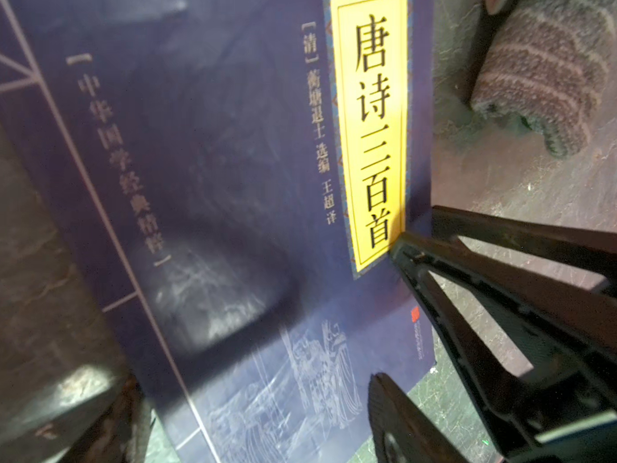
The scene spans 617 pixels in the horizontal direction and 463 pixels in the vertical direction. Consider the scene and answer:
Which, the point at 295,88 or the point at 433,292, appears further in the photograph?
the point at 433,292

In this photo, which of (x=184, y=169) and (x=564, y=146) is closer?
(x=184, y=169)

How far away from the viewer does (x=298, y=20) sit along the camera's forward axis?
83 mm

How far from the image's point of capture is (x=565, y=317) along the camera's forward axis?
0.330ft

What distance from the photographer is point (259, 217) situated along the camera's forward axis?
0.306 ft

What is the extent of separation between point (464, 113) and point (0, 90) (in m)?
0.189

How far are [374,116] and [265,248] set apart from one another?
0.059 meters

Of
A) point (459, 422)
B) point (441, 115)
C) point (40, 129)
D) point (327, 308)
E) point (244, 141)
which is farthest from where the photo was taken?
point (459, 422)

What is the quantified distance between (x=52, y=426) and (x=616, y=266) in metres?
0.190

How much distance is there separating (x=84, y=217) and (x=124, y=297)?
0.074 ft

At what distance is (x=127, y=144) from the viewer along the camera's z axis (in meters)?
0.067

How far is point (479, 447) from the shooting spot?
0.304 m

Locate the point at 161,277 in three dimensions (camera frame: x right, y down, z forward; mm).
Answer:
(-42, 12, 80)

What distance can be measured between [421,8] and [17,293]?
0.149m

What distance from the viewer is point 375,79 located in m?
0.107

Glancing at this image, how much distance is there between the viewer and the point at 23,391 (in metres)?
0.071

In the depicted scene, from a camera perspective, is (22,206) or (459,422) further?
(459,422)

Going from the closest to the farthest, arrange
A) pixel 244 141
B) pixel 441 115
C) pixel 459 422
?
pixel 244 141 → pixel 441 115 → pixel 459 422

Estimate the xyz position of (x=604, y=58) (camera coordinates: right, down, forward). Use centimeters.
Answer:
(13.5, -7.6, 16.1)

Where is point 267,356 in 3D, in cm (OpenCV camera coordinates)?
(-1.6, 4.2, 10.9)

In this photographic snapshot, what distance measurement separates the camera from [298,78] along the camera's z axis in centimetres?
8.8

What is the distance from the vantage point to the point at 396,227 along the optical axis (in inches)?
5.48

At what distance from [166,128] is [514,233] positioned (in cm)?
14.1
